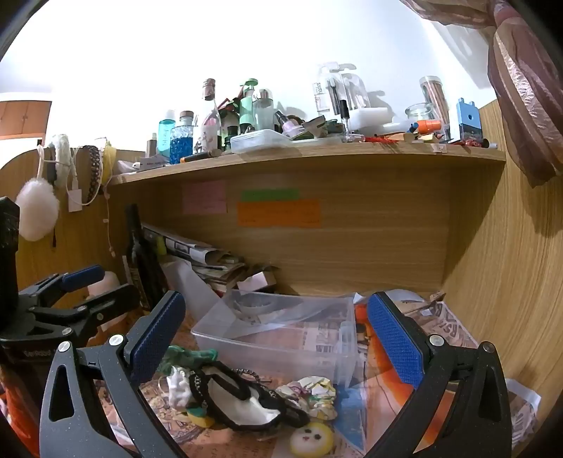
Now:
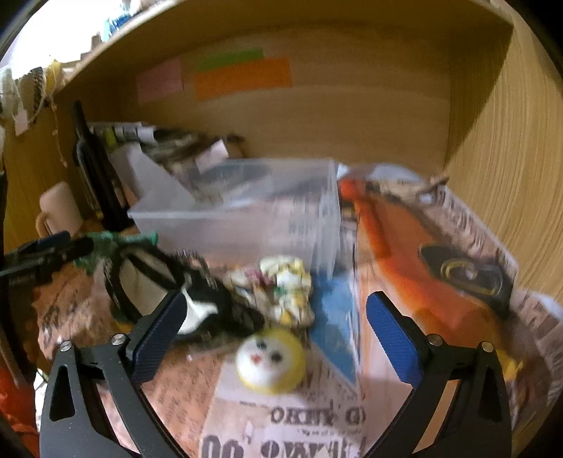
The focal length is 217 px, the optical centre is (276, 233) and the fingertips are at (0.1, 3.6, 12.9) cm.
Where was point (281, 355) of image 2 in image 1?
[320, 435]
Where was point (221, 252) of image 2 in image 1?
[264, 367]
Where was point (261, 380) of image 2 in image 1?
[308, 450]
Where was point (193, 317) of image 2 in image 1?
[262, 416]
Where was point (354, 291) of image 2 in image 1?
[363, 396]
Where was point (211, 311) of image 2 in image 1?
[276, 414]
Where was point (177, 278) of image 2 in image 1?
[242, 388]
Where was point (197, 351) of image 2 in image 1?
[259, 436]
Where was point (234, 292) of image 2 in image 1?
[287, 400]
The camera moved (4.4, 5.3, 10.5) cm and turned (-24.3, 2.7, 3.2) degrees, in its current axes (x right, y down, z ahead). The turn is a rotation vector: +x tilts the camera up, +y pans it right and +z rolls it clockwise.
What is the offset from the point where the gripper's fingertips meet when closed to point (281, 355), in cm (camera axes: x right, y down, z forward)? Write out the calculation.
In image 1: (320, 435)
Lens distortion: too large to triangulate
Estimated depth ≈ 12.4 cm
Right of the camera ≈ 0.3 cm
Down from the camera ≈ 7.8 cm
Offset = (right, down, depth) - fingertips = (0.3, 7.8, 12.4) - (0.1, 3.6, 12.9) = (0.2, 4.2, -0.5) cm
Would the fingertips close on that exact spot? no
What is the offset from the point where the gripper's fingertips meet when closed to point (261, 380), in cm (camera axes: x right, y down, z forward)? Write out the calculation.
In image 1: (308, 450)
Lens distortion: too large to triangulate
Estimated depth ≈ 11.4 cm
Right of the camera ≈ -1.0 cm
Down from the camera ≈ 9.3 cm
Offset = (right, down, depth) - fingertips = (-1.0, 9.3, 11.4) - (0.1, 3.6, 12.9) = (-1.1, 5.7, -1.5) cm
Would the fingertips close on that exact spot? no
